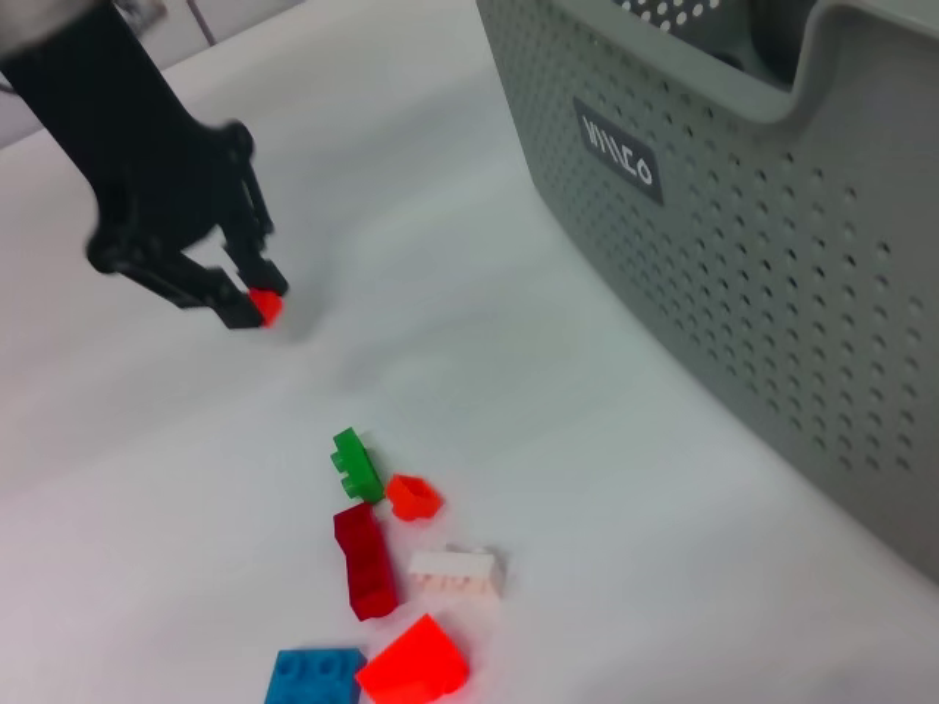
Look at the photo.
Which direction, right or left as seen in the image, should the separate tiny red block at pixel column 413, row 497 be nudged to get it closer to the small red block at pixel column 266, row 301?

left

Is it false that the small red block at pixel column 266, row 301 sits right of the photo's centre?

yes

Panning which way, left or right, would bring the grey-green storage bin at pixel column 754, row 213 through the centre of the view before it exits?

right

If objects in the photo were listed from top to bottom, which of the small red block at pixel column 266, row 301 or the small green block at pixel column 349, row 458 would come earlier?

the small red block

